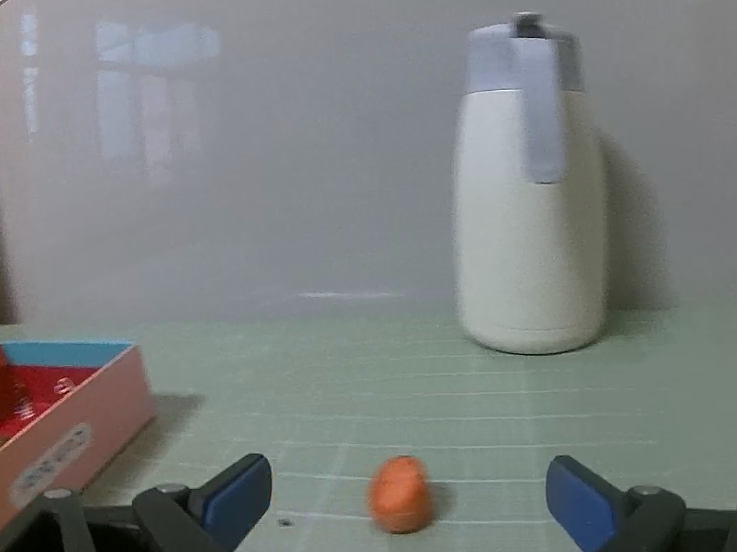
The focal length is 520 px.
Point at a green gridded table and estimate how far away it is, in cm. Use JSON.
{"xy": [669, 422], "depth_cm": 30.3}
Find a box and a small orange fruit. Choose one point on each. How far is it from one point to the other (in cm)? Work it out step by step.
Box: at (94, 416), depth ≈ 28.1 cm
Small orange fruit: at (401, 493), depth ≈ 23.2 cm
Gap in the image plane ≈ 19.5 cm
Depth gap = 28.1 - 23.2 = 4.9 cm
Distance = √(gap in the image plane² + depth gap²) = √(19.5² + 4.9²) = 20.1 cm
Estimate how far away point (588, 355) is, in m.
0.410
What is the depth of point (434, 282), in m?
0.551
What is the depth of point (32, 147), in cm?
57.1
